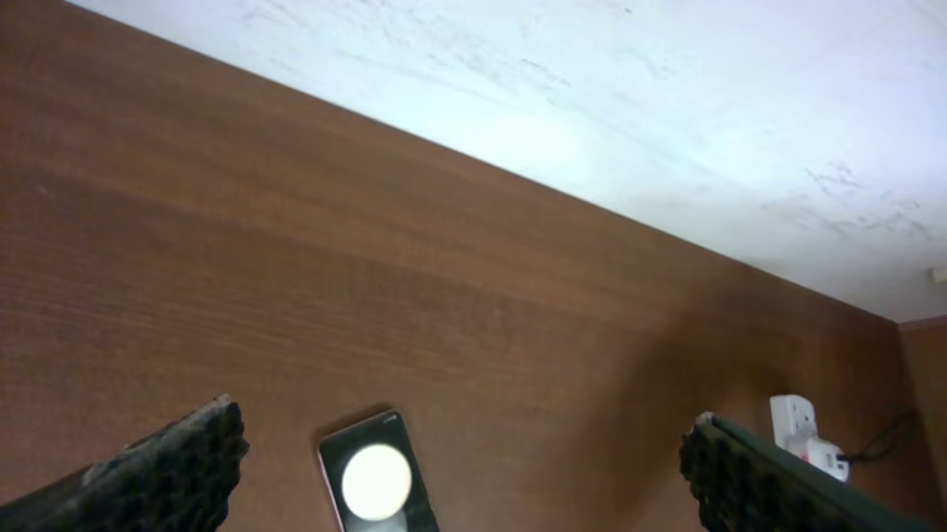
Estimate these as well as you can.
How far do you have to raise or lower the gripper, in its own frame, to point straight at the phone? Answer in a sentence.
In the wrist view, the vertical jog that puts the tool tip in line with the phone is 9.2 inches down.

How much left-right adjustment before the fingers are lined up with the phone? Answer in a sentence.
Taken left-right from the claw, the phone is located 3.4 inches to the left.

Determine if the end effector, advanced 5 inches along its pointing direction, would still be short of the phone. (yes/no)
yes

